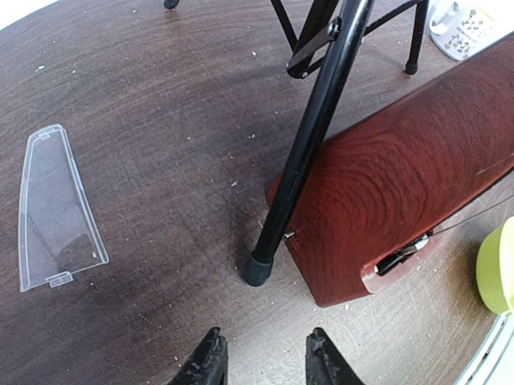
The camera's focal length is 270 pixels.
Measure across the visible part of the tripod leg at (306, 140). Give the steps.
Real size ≈ 1.2 cm
Endpoints: (296, 137), (320, 145)
Size in pixels = sqrt((320 - 296)^2 + (145 - 137)^2) = 25 px
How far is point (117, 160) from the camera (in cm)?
19.8
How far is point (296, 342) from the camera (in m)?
0.178
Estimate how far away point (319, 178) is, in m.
0.142
